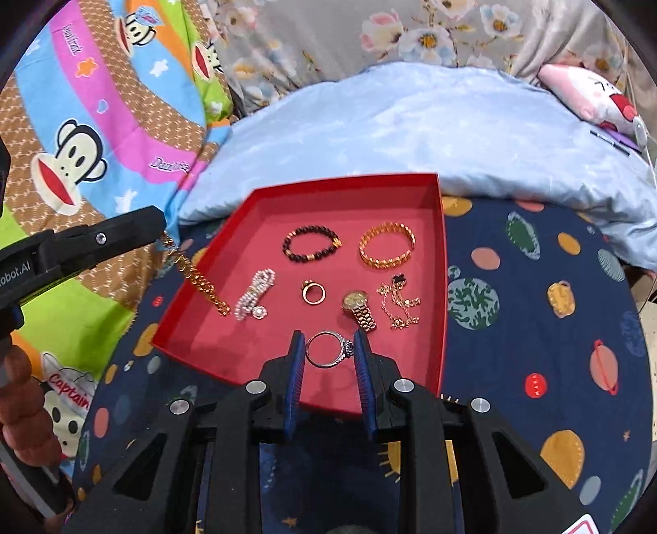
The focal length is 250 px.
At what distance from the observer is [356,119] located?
0.46m

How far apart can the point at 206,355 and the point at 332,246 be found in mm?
174

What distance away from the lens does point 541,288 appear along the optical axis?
0.568 ft

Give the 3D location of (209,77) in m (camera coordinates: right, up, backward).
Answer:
(-0.435, 0.720, -0.627)

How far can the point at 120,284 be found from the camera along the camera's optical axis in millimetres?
313

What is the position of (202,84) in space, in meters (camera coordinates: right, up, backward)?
(-0.447, 0.672, -0.614)

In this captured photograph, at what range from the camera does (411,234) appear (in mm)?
245

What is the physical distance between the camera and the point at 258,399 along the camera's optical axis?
7.3 centimetres

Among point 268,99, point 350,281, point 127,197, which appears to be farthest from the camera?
point 268,99

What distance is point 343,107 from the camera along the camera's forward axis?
0.57 meters

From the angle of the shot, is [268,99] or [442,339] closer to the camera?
[442,339]

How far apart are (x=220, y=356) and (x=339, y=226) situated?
19.5cm

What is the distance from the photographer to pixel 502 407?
12.9cm

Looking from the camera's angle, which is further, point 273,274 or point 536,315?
point 273,274

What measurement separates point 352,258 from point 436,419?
0.21 m

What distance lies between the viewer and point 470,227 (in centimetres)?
24.2

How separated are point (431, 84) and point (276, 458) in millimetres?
940

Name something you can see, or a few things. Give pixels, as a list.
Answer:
- gold chain (197, 279)
- silver ring (329, 350)
